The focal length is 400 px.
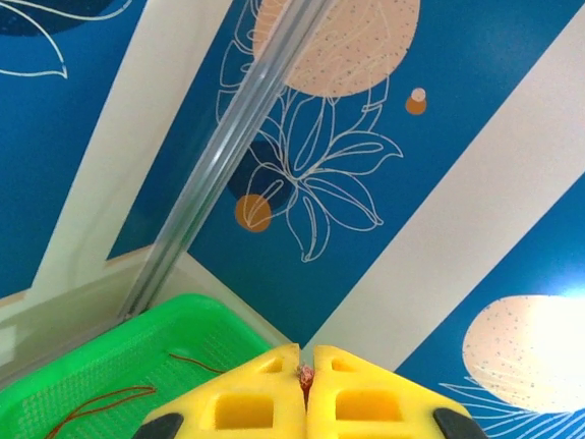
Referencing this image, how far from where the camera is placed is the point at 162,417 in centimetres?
6.3

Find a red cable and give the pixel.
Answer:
(306, 378)

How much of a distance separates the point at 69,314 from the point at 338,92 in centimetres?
48.7

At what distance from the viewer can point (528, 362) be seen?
51.9cm

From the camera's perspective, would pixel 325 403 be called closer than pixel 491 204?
Yes

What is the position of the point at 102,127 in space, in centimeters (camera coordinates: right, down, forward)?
(-18.3, -8.8, 38.7)

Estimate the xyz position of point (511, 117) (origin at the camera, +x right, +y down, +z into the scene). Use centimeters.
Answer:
(26.5, -12.3, 47.5)

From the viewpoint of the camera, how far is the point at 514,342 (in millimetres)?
520

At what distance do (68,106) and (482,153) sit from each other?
0.454 m

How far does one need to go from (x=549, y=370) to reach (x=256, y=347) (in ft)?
1.357

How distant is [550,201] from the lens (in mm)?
476

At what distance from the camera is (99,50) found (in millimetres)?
328

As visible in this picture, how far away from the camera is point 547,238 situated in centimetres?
48.4

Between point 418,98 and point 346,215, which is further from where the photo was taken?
point 346,215

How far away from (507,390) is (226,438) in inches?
23.56

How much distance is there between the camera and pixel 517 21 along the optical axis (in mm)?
455

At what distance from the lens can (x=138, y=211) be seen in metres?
0.545

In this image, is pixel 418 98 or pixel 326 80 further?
pixel 326 80
